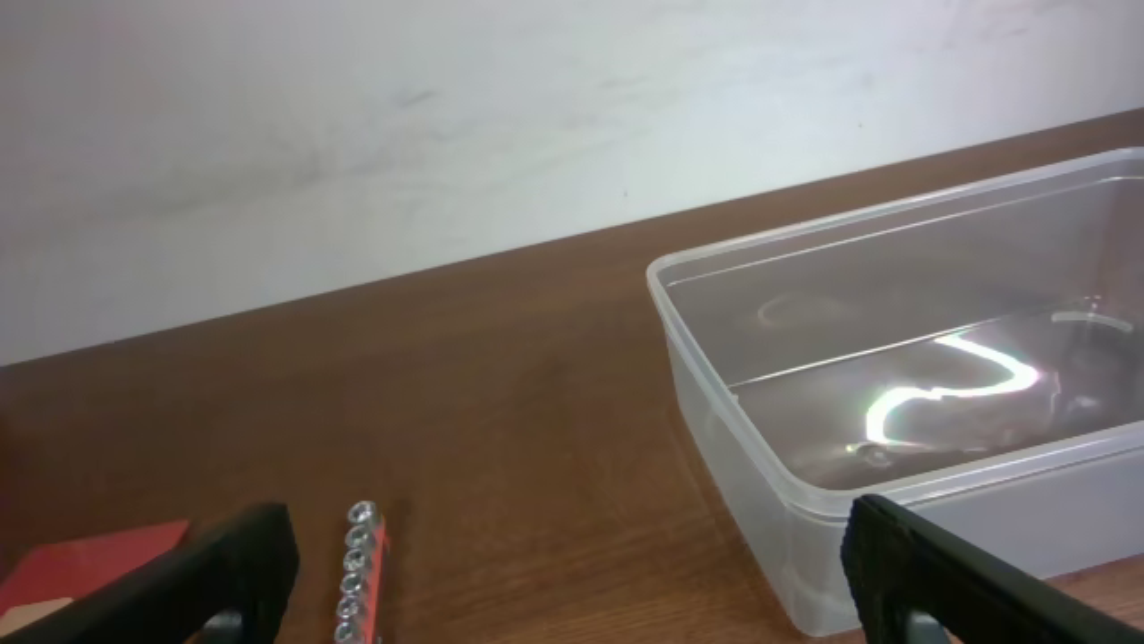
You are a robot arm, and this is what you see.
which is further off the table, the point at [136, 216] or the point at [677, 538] the point at [136, 216]
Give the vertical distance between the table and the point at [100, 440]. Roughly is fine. 0 centimeters
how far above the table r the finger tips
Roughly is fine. 17 centimeters
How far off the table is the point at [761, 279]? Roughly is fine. 8 centimeters
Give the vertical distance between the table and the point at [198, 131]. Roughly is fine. 18 centimeters
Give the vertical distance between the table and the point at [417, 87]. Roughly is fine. 18 centimeters
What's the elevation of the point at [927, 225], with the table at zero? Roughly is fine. 9 centimeters
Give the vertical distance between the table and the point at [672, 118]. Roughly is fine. 10 centimeters
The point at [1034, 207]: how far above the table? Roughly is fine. 8 centimeters
